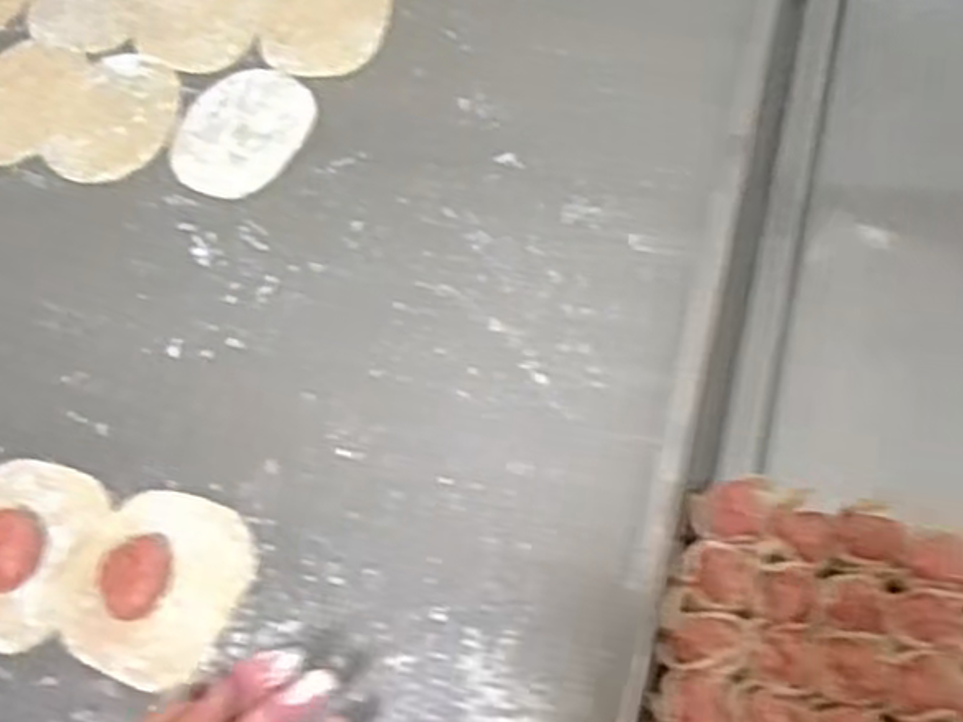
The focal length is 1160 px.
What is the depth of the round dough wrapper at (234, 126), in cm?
66.0
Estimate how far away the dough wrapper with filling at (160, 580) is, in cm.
53.3
